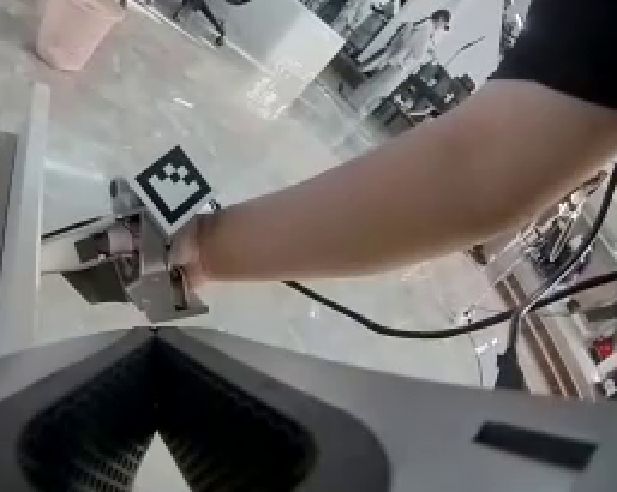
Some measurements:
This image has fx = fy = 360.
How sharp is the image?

Rather soft and slightly blurry

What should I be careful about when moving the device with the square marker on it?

Keep the marker uncovered and unbent

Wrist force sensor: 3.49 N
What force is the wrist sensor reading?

The wrist force sensor reads 3.49 N.

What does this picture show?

A bare arm reaches across a workspace with a pale, shiny floor, its hand in a gripper-like device that carries a black and white square marker.

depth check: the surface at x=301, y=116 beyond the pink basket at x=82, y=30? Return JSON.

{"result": true}

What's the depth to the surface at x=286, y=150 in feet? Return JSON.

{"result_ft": 6.4}

